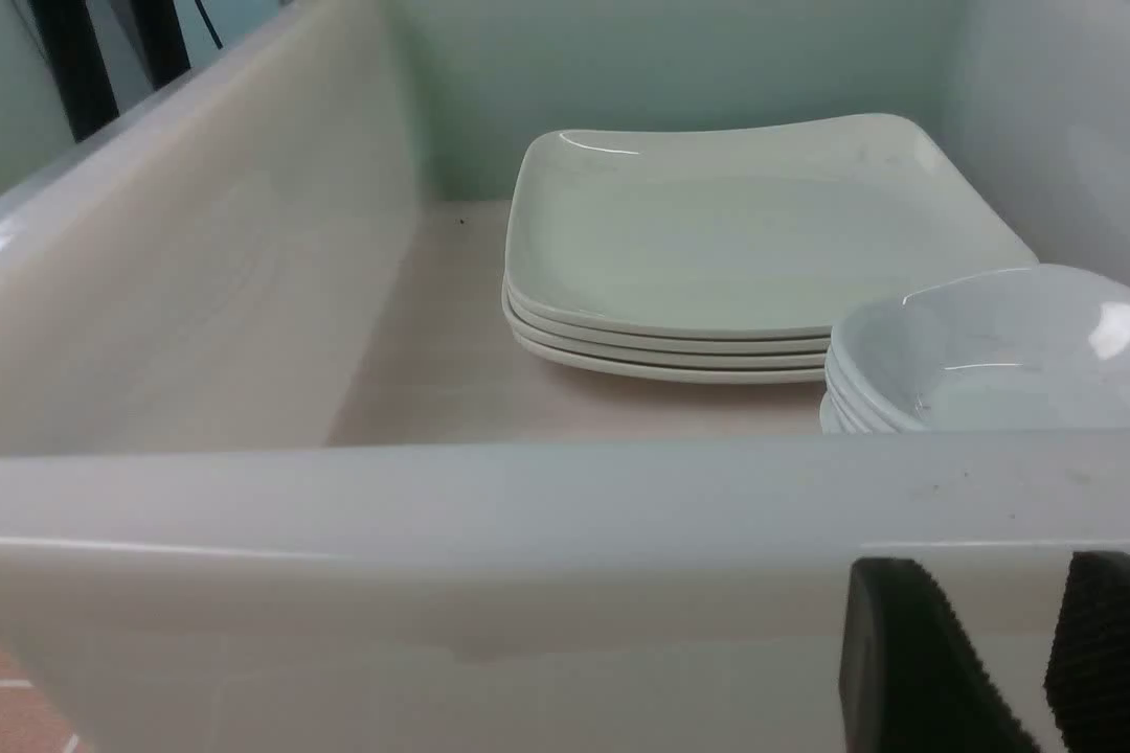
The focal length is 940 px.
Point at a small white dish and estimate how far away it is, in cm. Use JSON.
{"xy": [706, 236], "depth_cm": 50.5}
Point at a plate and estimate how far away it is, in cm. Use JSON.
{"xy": [571, 359], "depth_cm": 39.6}
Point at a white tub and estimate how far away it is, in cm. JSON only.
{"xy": [497, 584], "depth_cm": 13.7}
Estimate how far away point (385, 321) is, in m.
0.477
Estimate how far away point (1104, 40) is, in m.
0.410
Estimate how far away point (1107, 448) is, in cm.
14.8
